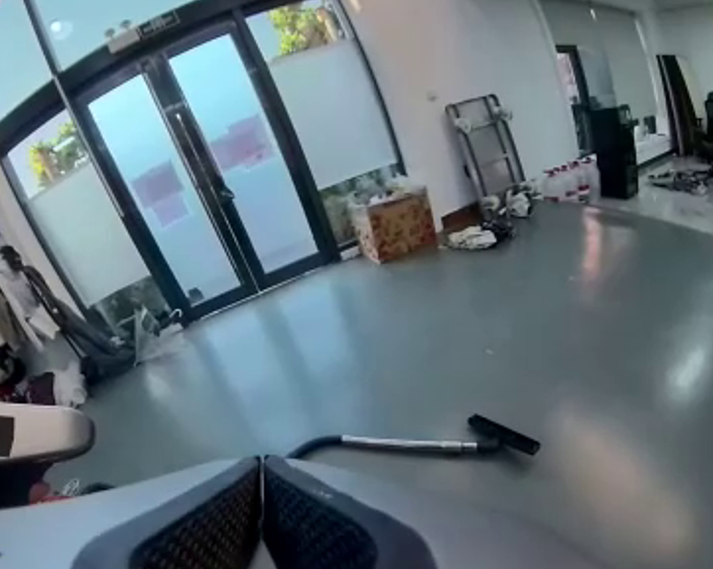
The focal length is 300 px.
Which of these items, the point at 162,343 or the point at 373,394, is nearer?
the point at 373,394

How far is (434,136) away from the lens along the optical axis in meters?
2.671

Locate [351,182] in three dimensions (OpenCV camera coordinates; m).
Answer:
(-0.020, -0.953, 2.801)

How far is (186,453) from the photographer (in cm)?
113.6

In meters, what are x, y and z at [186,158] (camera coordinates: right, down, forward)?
(-1.369, -1.115, 2.174)

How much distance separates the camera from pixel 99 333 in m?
1.952

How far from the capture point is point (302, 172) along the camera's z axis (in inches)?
100.81

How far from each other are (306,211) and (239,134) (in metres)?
0.900

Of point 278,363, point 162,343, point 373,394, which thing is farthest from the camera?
point 162,343

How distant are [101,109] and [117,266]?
1444 millimetres

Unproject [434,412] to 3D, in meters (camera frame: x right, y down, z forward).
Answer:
(0.315, 0.478, 1.123)

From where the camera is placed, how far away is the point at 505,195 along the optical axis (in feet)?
9.158

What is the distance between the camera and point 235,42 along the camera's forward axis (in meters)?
2.050

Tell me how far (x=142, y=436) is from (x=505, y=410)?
1796mm

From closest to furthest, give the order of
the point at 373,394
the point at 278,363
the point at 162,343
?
the point at 373,394 < the point at 278,363 < the point at 162,343

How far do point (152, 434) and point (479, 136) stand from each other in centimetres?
344.0

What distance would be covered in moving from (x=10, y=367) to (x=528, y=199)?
4937 mm

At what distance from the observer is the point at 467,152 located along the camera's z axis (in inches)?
105.62

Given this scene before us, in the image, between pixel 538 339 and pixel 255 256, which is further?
pixel 255 256

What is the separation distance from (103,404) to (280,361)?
1.501 metres

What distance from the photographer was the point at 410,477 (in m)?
0.900

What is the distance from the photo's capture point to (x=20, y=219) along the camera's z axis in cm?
154.9

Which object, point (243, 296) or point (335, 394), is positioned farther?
point (243, 296)
